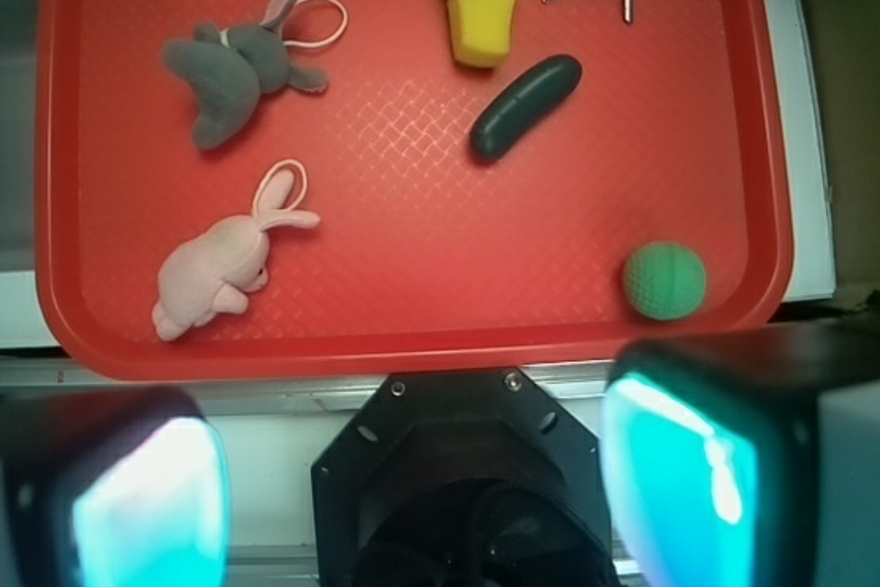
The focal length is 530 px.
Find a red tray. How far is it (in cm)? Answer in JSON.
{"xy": [414, 305], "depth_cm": 27.7}
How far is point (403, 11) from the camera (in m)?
0.286
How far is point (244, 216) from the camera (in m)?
0.257
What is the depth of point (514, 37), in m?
0.287
